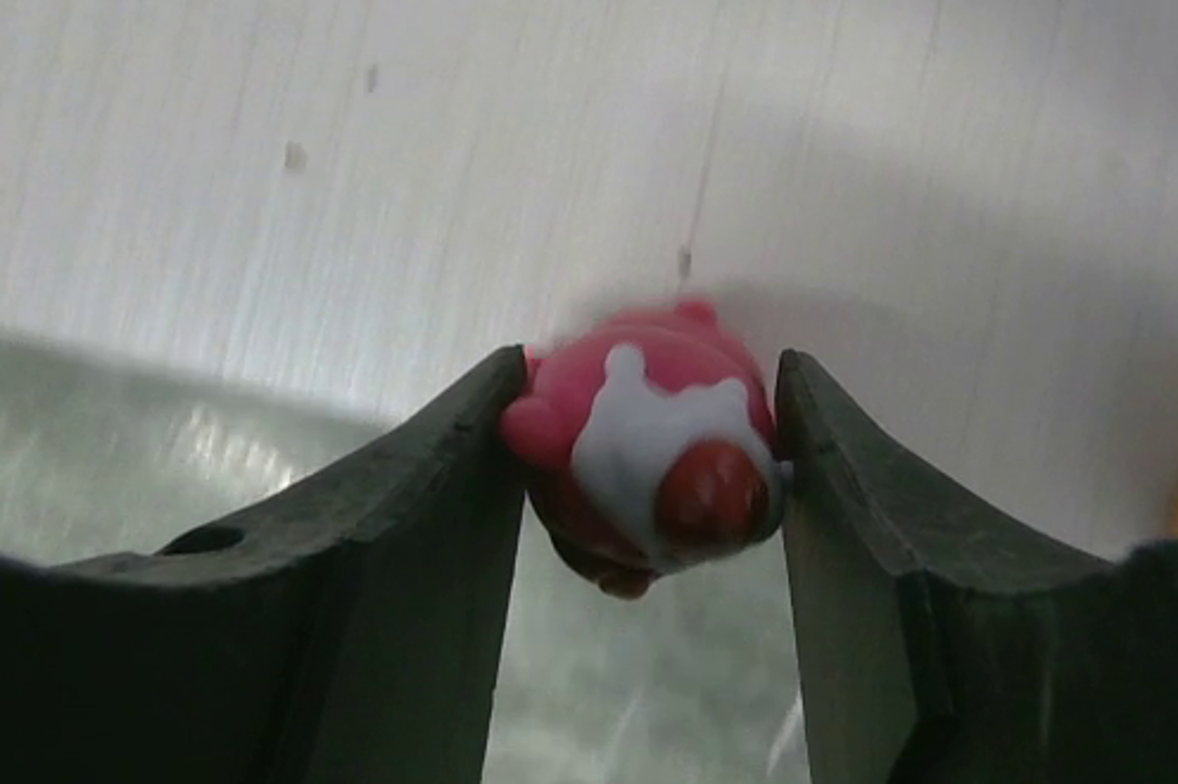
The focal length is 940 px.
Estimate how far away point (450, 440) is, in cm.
10.3
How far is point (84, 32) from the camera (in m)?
0.17
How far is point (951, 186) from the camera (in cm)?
16.8
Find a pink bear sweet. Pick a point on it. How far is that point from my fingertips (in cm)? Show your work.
Where the fingertips would meet: pixel (651, 374), depth ≈ 14.9 cm
Pink bear sweet: pixel (637, 428), depth ≈ 11.7 cm
Forward = object depth − fingertip depth = 11.7 − 14.9 = -3.2 cm
Right of the fingertips ≈ -0.1 cm
Down from the fingertips ≈ 0.3 cm
Distance = √(forward² + right² + down²) = √((-3.2)² + (-0.1)² + 0.3²) = 3.2 cm
